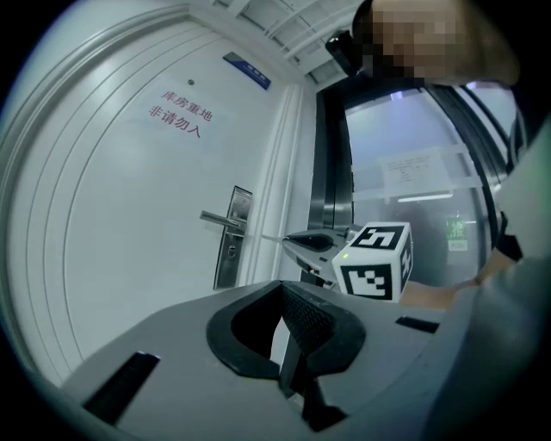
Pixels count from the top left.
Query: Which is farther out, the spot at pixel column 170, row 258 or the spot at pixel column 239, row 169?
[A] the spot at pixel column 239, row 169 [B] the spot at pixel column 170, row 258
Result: [A] the spot at pixel column 239, row 169
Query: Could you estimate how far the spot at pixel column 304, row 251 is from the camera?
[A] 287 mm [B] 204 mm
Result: [B] 204 mm
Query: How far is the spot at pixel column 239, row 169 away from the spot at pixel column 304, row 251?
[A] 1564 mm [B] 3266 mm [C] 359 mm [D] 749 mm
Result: [C] 359 mm
